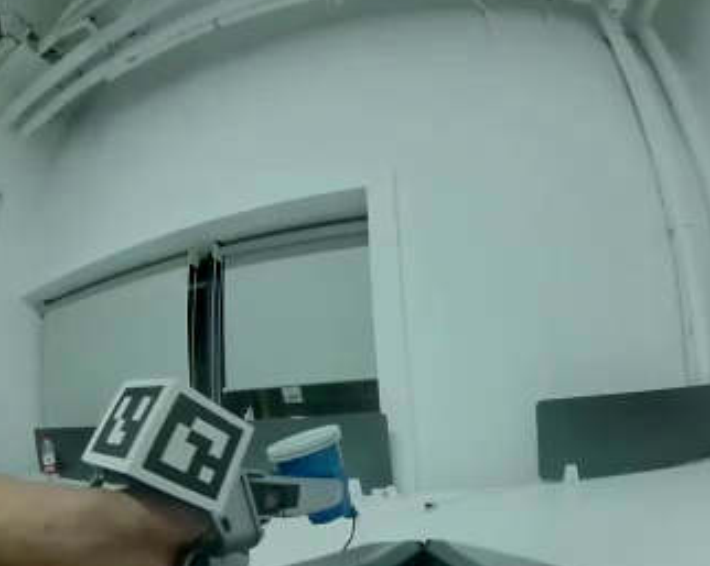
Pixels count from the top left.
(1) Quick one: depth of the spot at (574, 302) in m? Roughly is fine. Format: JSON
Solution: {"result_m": 0.92}
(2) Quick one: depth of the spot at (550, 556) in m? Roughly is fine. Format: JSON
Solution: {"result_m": 0.37}
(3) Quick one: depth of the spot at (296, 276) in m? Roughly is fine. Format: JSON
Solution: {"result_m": 1.39}
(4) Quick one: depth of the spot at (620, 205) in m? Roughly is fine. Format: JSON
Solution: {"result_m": 0.97}
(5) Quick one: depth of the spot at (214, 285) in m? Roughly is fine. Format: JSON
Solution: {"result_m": 1.47}
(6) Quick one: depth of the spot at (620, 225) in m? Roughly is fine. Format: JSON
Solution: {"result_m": 0.95}
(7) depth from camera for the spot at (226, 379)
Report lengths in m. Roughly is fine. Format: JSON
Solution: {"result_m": 1.36}
